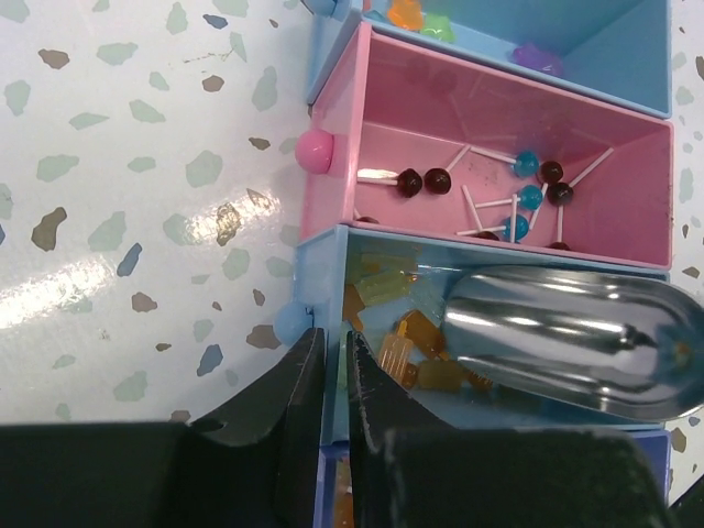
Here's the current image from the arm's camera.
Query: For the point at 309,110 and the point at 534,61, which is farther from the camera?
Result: the point at 534,61
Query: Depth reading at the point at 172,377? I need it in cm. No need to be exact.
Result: 19cm
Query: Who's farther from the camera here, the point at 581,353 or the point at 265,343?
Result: the point at 265,343
